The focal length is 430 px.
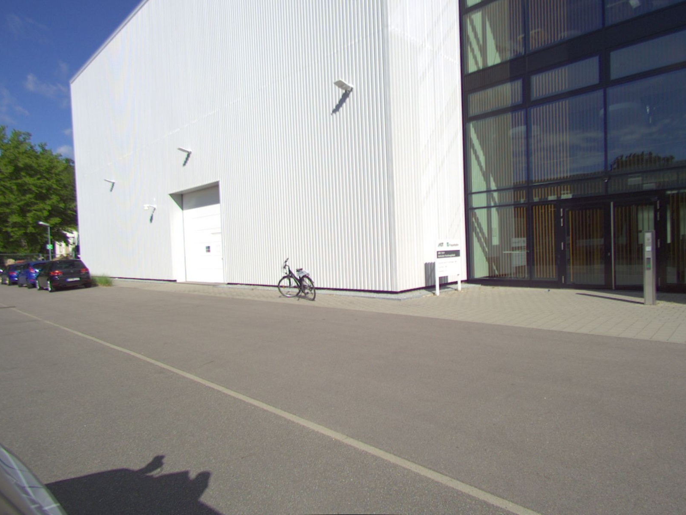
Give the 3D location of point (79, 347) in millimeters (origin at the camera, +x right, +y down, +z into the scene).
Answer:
(-4515, 1512, 7503)

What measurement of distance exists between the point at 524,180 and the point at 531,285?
123 inches

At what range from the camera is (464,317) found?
812cm

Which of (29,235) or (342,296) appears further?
(29,235)

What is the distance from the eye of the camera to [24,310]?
14.5m

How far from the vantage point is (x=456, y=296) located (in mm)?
11217

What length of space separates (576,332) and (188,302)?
10.8 metres

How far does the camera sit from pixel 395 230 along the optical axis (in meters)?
11.6

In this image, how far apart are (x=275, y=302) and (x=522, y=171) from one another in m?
8.35

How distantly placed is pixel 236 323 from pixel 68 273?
16.0 m

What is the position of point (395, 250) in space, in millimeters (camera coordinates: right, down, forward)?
(1452, -186, 11649)

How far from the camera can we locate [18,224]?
43483 millimetres

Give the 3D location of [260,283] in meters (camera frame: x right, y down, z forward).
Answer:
(-3.13, 0.96, 16.35)

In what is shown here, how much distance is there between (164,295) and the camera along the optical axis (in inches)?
627

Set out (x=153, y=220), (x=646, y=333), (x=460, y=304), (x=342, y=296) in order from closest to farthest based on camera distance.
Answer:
(x=646, y=333) → (x=460, y=304) → (x=342, y=296) → (x=153, y=220)

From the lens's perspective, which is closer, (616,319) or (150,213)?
(616,319)

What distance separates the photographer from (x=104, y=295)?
17860 mm

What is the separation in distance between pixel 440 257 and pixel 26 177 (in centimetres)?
4816

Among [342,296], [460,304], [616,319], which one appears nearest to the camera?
[616,319]

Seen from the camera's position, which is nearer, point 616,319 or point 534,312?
point 616,319

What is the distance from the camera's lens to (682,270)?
1022 centimetres

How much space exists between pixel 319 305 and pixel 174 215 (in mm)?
14176

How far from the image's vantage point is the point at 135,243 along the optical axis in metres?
25.3
